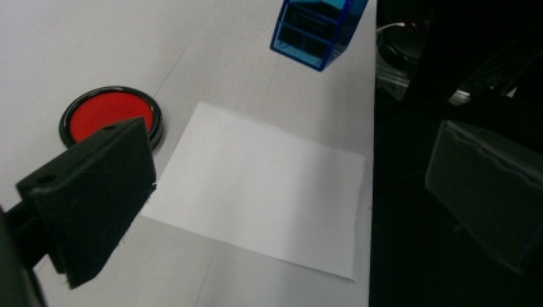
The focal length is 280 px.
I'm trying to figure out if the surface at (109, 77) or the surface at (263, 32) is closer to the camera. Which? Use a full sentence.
Of the surface at (109, 77) and the surface at (263, 32), the camera is closer to the surface at (109, 77).
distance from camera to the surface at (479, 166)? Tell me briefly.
The surface at (479, 166) is at a depth of 62 mm.
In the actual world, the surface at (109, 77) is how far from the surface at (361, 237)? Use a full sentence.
The segment joining the surface at (109, 77) and the surface at (361, 237) has a length of 247 mm.
